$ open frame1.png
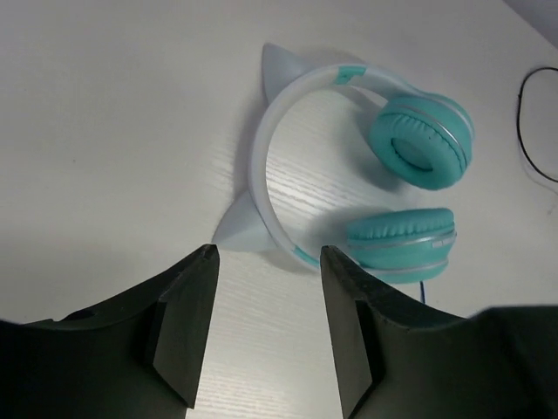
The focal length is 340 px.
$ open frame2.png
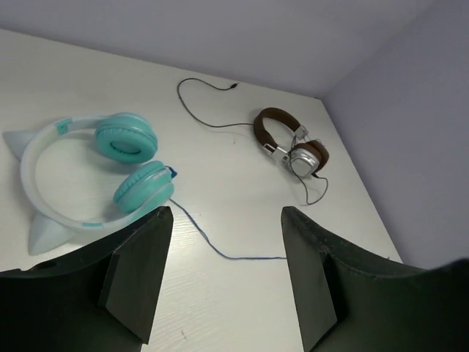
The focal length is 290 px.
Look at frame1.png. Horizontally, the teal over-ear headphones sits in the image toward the right.
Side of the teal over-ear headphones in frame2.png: left.
